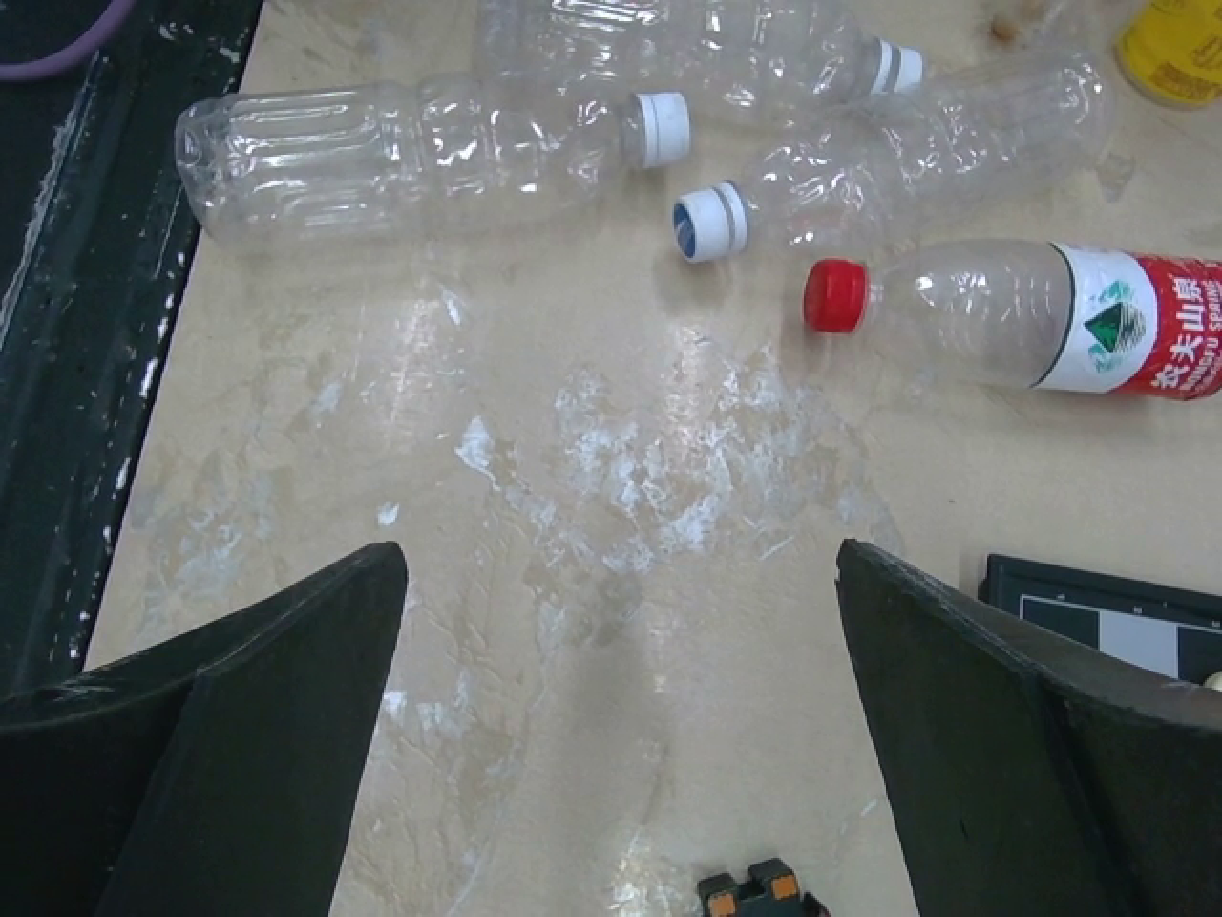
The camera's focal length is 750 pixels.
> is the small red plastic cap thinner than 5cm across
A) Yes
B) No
A) Yes
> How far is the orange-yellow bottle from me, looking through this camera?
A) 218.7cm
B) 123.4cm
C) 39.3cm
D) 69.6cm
C) 39.3cm
